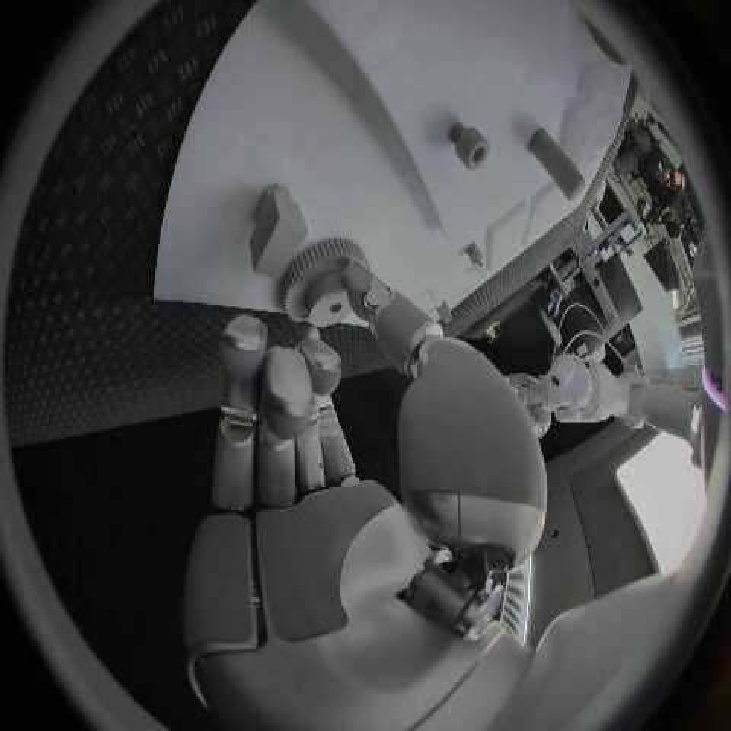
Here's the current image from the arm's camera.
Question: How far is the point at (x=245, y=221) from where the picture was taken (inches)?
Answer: 2.9

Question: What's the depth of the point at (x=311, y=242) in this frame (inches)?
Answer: 4.0

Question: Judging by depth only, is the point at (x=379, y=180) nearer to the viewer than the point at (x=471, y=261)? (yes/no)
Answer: yes

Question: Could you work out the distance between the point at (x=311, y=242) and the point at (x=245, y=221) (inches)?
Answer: 1.5

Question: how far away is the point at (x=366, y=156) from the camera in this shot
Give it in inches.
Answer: 2.9

